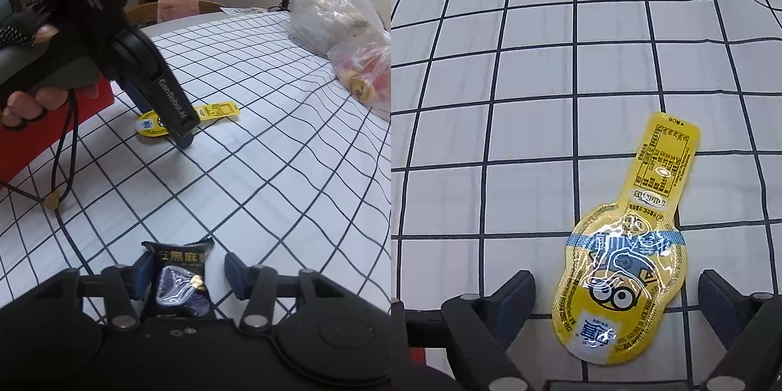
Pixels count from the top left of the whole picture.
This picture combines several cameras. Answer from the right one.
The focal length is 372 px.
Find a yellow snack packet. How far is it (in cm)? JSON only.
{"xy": [627, 275], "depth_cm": 15.4}
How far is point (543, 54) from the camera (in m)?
0.203
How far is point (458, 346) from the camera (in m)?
0.068
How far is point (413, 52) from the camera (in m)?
0.205
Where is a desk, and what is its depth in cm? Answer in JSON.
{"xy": [532, 96], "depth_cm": 19.4}
